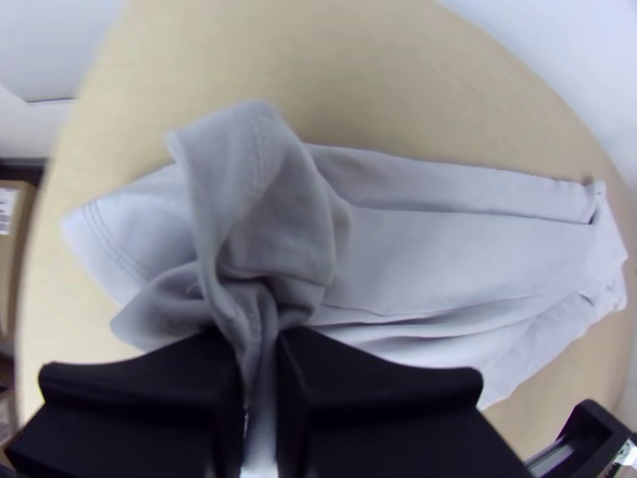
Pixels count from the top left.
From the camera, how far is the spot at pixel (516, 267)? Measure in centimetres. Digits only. 20.9
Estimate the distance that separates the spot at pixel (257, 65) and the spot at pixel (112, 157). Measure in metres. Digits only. 0.110
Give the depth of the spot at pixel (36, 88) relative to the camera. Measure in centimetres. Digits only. 36.7
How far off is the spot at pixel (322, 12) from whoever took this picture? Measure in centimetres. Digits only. 20.6
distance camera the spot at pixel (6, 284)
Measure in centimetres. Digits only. 57.5
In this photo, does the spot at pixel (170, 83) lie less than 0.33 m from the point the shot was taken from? yes
